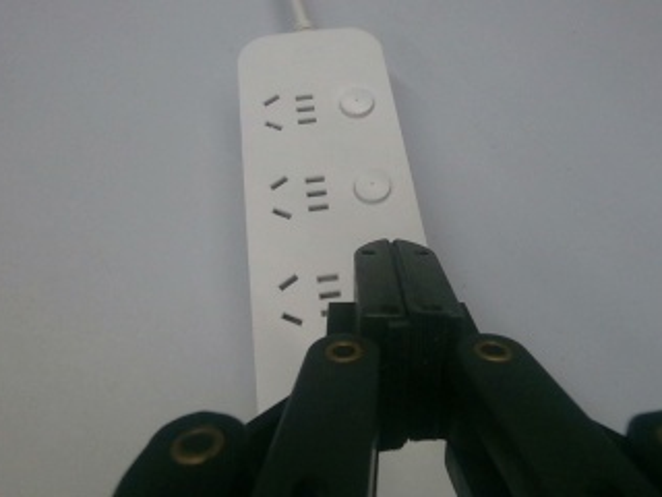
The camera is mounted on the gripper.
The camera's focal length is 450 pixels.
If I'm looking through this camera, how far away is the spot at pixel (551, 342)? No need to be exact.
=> approximately 18 cm
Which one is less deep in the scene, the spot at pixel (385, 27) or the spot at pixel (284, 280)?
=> the spot at pixel (284, 280)
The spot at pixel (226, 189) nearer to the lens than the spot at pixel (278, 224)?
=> no
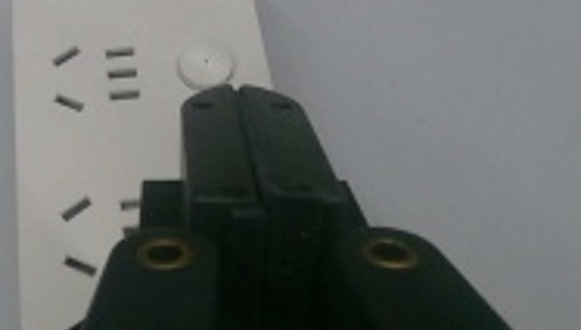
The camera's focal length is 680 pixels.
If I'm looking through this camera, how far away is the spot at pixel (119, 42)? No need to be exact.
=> approximately 17 cm
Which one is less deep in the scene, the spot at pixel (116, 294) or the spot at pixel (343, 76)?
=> the spot at pixel (116, 294)
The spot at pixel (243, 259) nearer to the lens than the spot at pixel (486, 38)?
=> yes
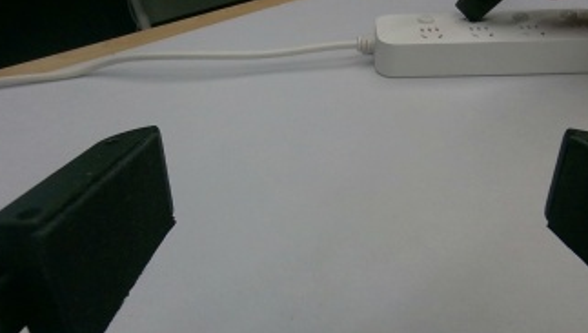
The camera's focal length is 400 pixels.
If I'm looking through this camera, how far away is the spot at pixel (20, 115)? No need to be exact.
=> approximately 35 cm
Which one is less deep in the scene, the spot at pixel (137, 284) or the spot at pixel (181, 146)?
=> the spot at pixel (137, 284)
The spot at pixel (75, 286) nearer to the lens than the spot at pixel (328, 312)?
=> yes
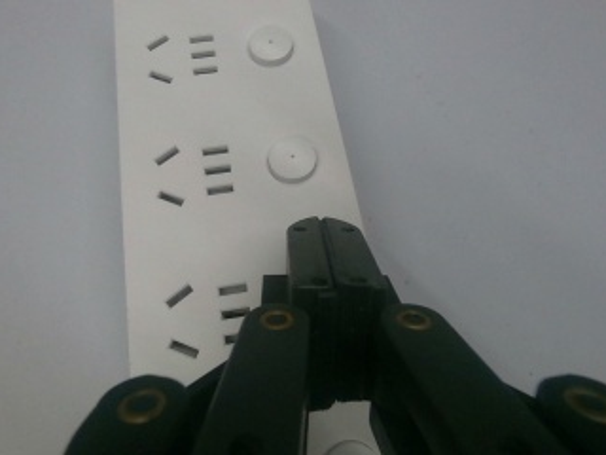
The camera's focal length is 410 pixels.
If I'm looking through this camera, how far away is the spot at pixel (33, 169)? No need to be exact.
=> approximately 15 cm
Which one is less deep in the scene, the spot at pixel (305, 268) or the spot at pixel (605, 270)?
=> the spot at pixel (305, 268)
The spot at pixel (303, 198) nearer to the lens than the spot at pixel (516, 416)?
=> no
